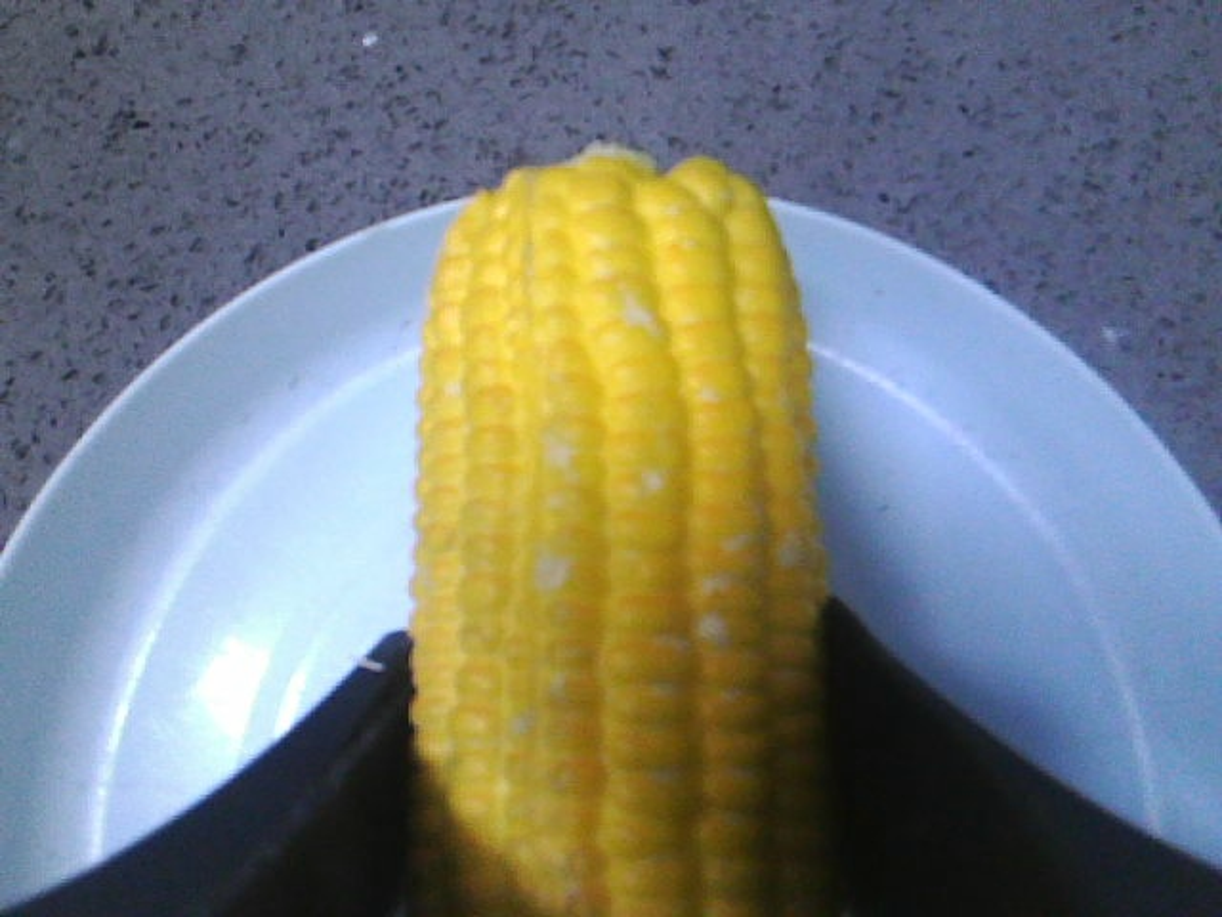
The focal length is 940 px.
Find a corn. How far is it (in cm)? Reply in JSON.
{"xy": [617, 583], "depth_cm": 9.2}
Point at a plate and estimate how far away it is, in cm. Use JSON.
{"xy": [210, 562], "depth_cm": 15.0}
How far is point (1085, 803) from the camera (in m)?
0.075
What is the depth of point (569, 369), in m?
0.099
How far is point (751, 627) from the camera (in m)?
0.095
